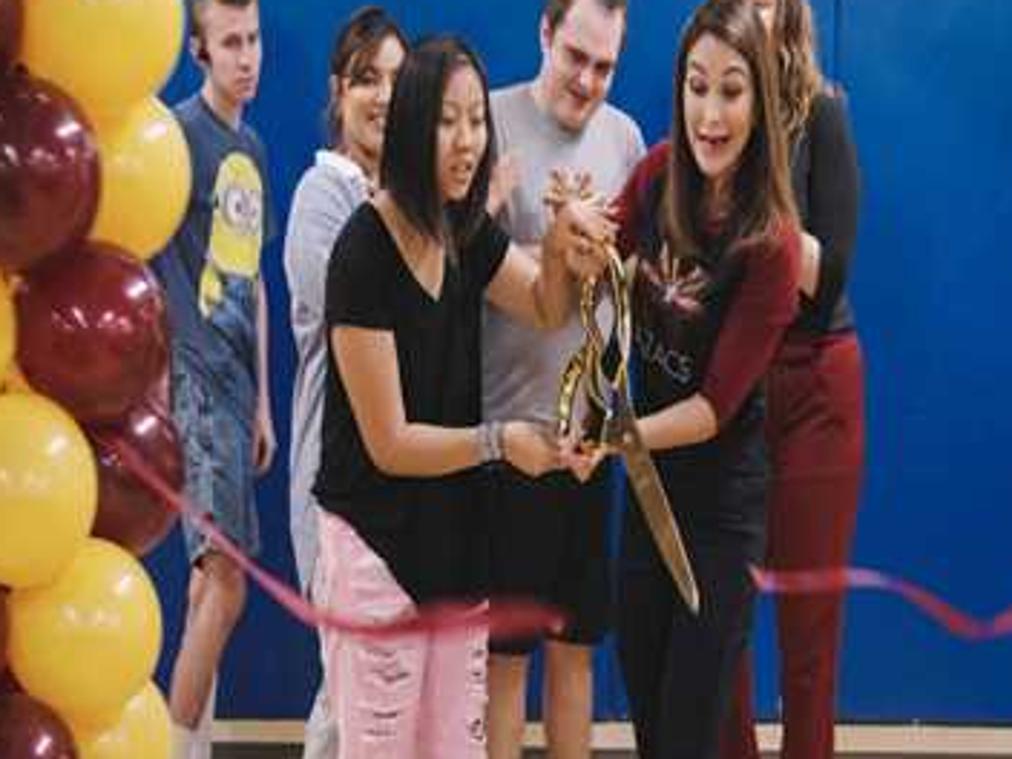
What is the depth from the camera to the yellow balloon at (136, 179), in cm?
216.8
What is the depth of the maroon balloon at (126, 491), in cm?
218.8
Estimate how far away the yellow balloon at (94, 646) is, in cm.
208.8
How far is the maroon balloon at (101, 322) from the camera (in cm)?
208.8
